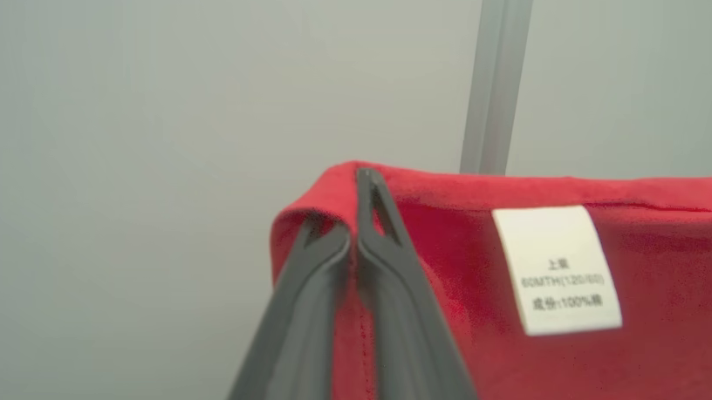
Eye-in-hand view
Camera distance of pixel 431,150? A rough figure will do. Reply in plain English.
The camera is 0.42 m from pixel 431,150.
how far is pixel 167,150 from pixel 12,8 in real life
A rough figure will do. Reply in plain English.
approx 0.15 m
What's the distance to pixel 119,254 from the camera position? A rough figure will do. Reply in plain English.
About 0.32 m from the camera.
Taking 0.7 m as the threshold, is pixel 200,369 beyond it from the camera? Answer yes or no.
no
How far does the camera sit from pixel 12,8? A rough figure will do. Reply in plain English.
0.27 m from the camera.
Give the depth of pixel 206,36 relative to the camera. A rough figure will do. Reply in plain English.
About 0.30 m from the camera.
